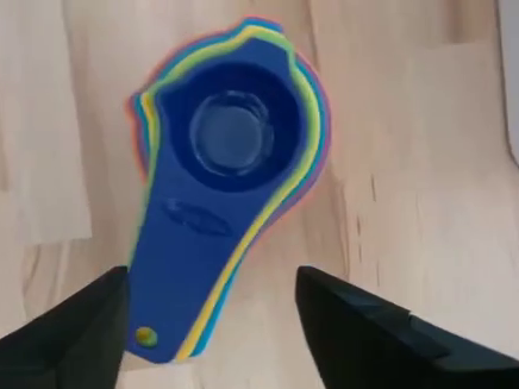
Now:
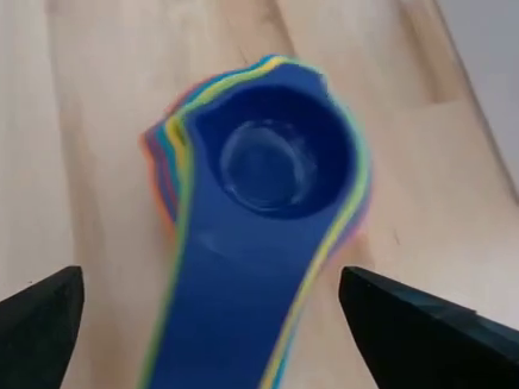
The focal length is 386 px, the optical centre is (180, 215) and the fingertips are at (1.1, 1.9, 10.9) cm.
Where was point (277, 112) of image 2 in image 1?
[245, 84]
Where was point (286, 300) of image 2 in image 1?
[223, 259]
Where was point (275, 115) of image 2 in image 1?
[243, 87]
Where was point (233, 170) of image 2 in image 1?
[200, 138]
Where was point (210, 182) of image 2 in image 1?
[170, 156]
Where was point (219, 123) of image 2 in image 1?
[188, 97]
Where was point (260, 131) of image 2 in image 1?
[229, 101]
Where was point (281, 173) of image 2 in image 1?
[245, 138]
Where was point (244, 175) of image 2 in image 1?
[210, 142]
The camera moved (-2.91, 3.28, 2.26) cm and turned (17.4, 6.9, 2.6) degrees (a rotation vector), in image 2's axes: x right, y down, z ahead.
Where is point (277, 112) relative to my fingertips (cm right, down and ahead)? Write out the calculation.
In image 1: (245, 84)
Lens distortion: small
Corrected for the turn = (245, 84) rotated by (-17.4, -6.9, -2.6) degrees = (192, 205)
Parallax in y = 205 - 112 = 93 px
Pixels from centre = 205 - 215 = -10 px
Depth = (focal length * move down - pixels from centre * move ahead) / parallax = (386 * 3.28 - (-10) * 2.26) / 93 = (1266.08 - (-22.6)) / 93 = 1288.68 / 93 = 13.9 cm
Right of the camera = (x - centre x) * depth / focal length = (277 - 180) * 13.9 / 386 = 3.5 cm
Down from the camera = (y - centre y) * depth / focal length = (112 - 215) * 13.9 / 386 = -3.7 cm
From the fingertips = (right, down, depth) - fingertips = (3.5, -3.7, 13.9) - (1.1, 1.9, 10.9) = (2.4, -5.6, 3.0) cm
Between the fingers? no
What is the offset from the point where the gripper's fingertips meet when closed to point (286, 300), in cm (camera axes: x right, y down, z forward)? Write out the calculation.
In image 1: (223, 259)
Lens distortion: small
Corrected for the turn = (223, 259) rotated by (-17.4, -6.9, -2.6) degrees = (183, 384)
Parallax in x = 183 - 286 = -103 px
Pixels from centre = 183 - 180 = 3 px
Depth = (focal length * move right - pixels from centre * move ahead) / parallax = (386 * (-2.91) - 3 * 2.26) / (-103) = (-1123.26 - 6.78) / (-103) = -1130.04 / (-103) = 11.0 cm
Right of the camera = (x - centre x) * depth / focal length = (286 - 180) * 11.0 / 386 = 3.0 cm
Down from the camera = (y - centre y) * depth / focal length = (300 - 215) * 11.0 / 386 = 2.4 cm
From the fingertips = (right, down, depth) - fingertips = (3.0, 2.4, 11.0) - (1.1, 1.9, 10.9) = (1.9, 0.5, 0.1) cm
Between the fingers? yes
